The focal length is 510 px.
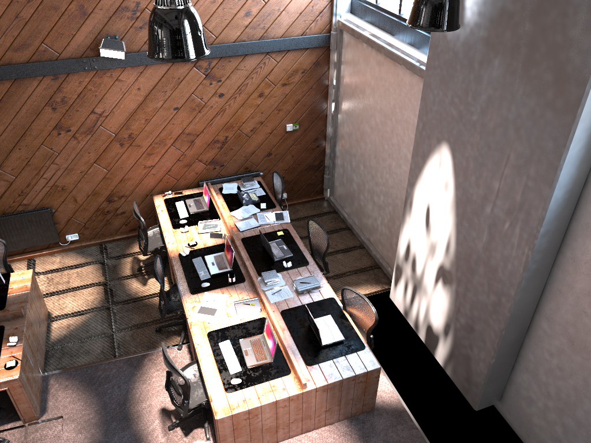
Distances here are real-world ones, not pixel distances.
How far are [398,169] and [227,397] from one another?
11.8 ft

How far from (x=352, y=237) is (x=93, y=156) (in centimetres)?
411

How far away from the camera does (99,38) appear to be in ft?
21.4

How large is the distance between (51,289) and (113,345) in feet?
5.06

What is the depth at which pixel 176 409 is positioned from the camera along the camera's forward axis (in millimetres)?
5663

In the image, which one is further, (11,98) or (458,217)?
(11,98)

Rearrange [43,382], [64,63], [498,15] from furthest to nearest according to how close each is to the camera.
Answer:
[64,63]
[43,382]
[498,15]

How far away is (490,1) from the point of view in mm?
4135

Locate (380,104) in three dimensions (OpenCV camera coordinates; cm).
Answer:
(113, -157, 683)

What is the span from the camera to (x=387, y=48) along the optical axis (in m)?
6.27

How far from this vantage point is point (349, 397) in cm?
535

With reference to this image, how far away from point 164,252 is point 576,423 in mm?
5366

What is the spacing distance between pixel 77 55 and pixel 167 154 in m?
1.83

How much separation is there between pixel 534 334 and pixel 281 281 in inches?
112

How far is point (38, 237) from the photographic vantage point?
7.61 m

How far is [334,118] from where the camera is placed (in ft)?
26.9

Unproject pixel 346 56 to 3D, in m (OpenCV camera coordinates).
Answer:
(0.75, -2.42, 7.48)

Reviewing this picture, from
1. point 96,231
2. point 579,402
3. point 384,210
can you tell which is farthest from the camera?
point 96,231

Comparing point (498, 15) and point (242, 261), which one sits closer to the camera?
point (498, 15)

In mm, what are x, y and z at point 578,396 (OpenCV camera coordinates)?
(2508, 1555, 4544)

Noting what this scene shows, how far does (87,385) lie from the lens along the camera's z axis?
5.91m

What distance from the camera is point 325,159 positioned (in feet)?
28.7

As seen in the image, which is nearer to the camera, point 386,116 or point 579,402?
point 579,402
